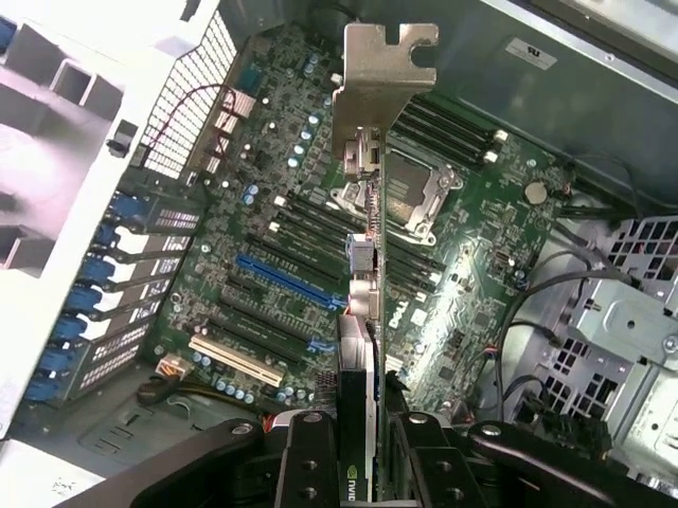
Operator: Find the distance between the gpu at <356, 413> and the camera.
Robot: 12.4 cm.
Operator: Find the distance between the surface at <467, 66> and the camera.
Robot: 30.5 cm.
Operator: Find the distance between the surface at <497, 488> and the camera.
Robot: 9.4 cm.
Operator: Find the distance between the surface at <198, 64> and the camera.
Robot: 26.3 cm.
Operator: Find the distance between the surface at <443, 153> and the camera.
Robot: 36.6 cm.
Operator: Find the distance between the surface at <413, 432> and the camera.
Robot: 9.9 cm.
